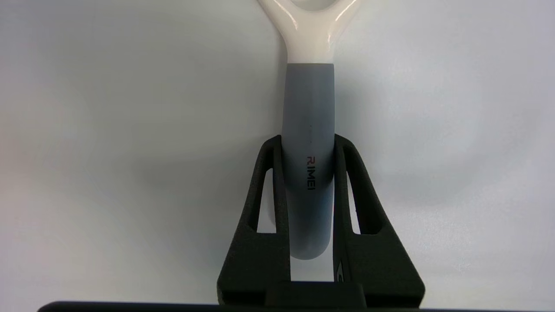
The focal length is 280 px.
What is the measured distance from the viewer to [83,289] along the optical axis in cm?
21.9

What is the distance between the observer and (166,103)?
6.89 inches

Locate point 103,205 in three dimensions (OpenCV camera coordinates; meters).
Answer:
(-0.124, 0.035, 0.197)

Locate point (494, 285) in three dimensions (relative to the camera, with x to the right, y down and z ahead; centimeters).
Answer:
(17.5, 10.5, 22.5)

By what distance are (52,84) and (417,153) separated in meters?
0.24

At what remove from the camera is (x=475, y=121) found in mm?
182

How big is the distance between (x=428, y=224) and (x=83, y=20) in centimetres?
26.2

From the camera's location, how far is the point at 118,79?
17.0 centimetres

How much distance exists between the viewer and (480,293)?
22.7 centimetres

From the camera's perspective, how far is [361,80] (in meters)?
0.17

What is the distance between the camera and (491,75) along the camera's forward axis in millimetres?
173

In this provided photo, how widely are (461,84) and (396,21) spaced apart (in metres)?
0.06

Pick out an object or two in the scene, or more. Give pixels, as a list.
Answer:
- peeler [308, 130]

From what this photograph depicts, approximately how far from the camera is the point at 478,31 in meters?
0.17

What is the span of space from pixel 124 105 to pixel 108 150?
1.32 inches
